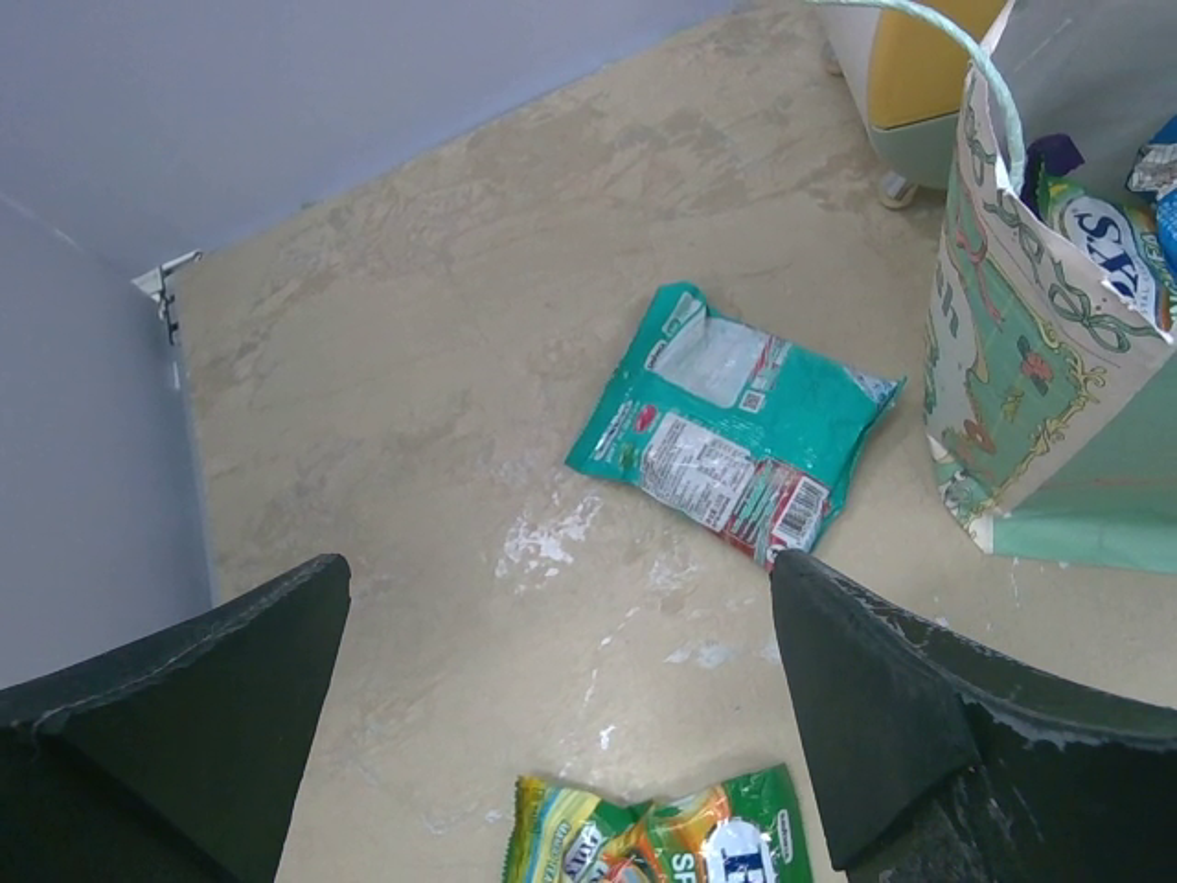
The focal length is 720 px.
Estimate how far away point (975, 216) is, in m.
0.224
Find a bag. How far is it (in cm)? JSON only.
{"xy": [1049, 376], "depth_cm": 22.9}
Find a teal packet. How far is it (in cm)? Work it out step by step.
Location: (742, 427)
Endpoints: (618, 365), (848, 480)
Apparent size = √((848 − 618)² + (480 − 365)²) = 257 px
True size ≈ 14.8 cm
Depth = focal length × true size ÷ apparent size = 720 × 14.8 ÷ 257 = 41.5 cm
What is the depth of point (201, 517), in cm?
50.6
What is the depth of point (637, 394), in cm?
42.6
